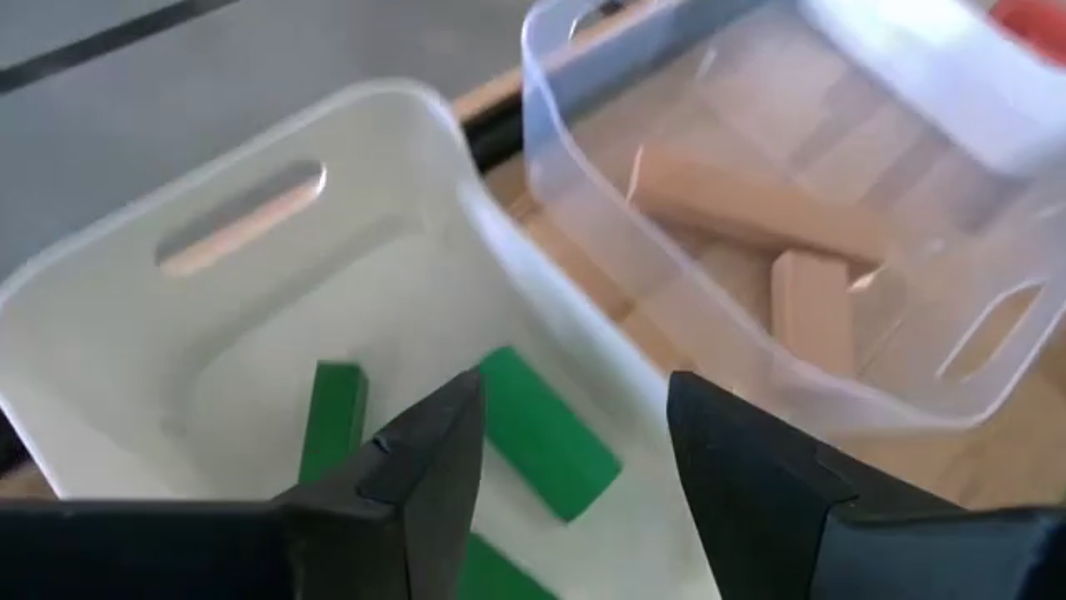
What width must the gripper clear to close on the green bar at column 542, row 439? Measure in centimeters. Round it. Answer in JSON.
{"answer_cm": 3}

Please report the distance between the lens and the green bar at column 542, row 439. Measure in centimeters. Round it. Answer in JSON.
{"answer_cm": 19}

